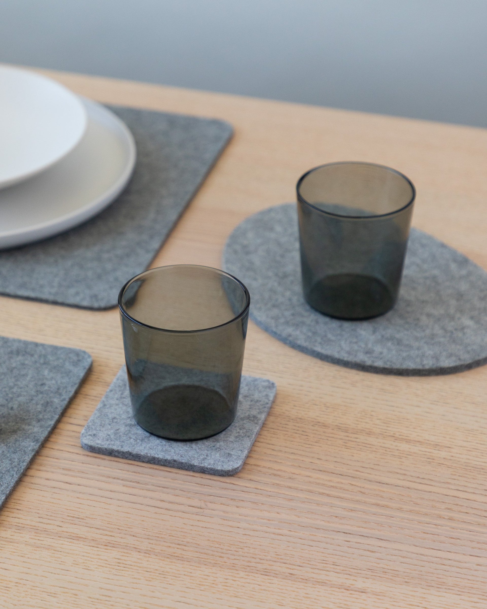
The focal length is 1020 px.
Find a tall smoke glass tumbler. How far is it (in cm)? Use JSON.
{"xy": [184, 349], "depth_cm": 59.9}
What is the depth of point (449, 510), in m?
0.606
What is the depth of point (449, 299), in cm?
76.4
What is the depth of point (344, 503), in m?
0.607
